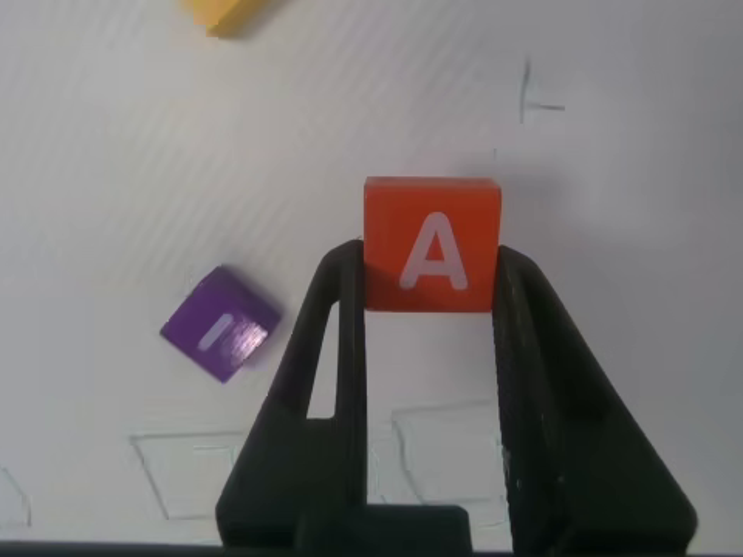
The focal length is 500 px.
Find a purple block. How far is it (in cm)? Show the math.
Location: (222, 324)
Endpoints: (192, 358), (250, 290)
Size in pixels = √((250 - 192)² + (358 - 290)²) = 89 px
Physical size ≈ 3.2 cm
Depth = focal length × physical size / size in pixels = 500 × 3.2 / 89 = 18.0 cm
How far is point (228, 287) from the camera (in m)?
0.174
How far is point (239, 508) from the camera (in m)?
0.068
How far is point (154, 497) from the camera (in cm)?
22.1
